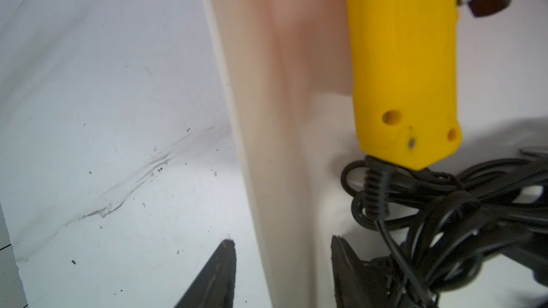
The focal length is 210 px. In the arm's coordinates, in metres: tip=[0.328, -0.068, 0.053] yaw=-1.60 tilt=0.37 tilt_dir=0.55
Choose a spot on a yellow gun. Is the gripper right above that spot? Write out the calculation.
Yellow gun: pixel (402, 54)
Going straight down, the gripper lands at: (288, 202)
Offset right in the image ≈ 0.044 m
Offset up in the image ≈ 0.076 m
Image right, in the arm's axes = (cos(yaw), sin(yaw)) = (cos(-1.60), sin(-1.60)) = (-0.029, -1.000)
Image up, in the arm's axes = (-sin(yaw), cos(yaw)) = (1.000, -0.029)
Move = offset right × image right + offset up × image up = 0.044 × (-0.029, -1.000) + 0.076 × (1.000, -0.029) = (0.075, -0.046) m
Goal = tip + move = (0.328, -0.068) + (0.075, -0.046) = (0.403, -0.114) m
Length of the move = √(0.075² + (-0.046)²) = 0.088 m
Lined up (within 0.02 m)? 0.088 ≥ 0.02, so no
